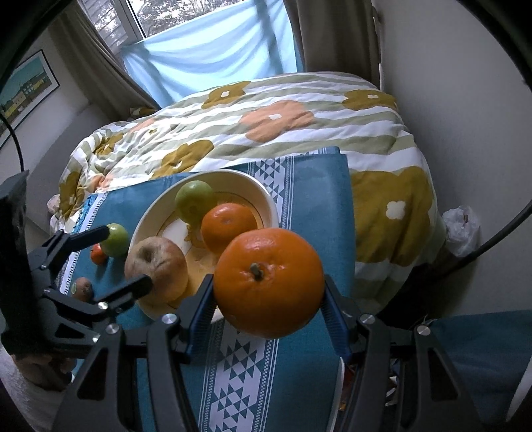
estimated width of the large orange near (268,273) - 5 cm
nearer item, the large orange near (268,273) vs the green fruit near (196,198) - The large orange
